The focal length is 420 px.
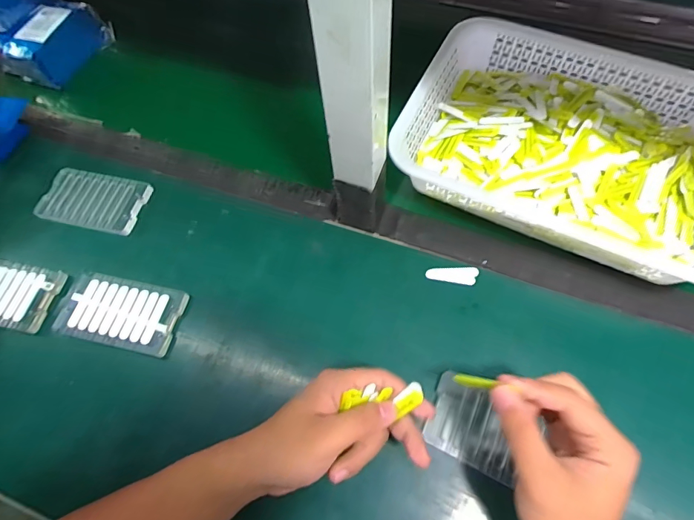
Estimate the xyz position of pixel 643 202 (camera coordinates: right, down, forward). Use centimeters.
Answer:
(32.7, -6.3, 43.9)

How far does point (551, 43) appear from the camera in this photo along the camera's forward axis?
0.482m

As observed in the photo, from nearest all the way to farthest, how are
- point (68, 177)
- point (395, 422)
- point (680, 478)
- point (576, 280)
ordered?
point (395, 422), point (680, 478), point (576, 280), point (68, 177)

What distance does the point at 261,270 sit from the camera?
1.552ft

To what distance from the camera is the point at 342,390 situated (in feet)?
1.076

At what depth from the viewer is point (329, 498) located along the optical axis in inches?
15.30

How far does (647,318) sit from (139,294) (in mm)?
524

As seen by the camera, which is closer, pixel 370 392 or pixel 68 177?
pixel 370 392

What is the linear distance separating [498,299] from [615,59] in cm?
32.4

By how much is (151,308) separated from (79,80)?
43.2 cm

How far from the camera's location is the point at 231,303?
1.520ft

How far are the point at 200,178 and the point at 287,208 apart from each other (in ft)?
0.416

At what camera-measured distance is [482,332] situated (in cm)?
43.5

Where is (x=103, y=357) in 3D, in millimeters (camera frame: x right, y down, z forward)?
(-245, 97, 442)

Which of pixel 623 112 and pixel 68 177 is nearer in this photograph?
pixel 623 112

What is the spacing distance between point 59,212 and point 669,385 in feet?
2.261

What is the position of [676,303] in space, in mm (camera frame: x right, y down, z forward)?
(337, 43, 414)

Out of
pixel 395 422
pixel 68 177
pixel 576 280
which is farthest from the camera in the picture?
pixel 68 177

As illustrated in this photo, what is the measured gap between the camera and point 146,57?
0.753 meters

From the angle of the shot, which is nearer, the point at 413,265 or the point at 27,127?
the point at 413,265

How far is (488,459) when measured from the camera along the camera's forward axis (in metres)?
0.372

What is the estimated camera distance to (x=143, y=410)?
1.417 feet

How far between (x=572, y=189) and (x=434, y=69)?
0.211 m
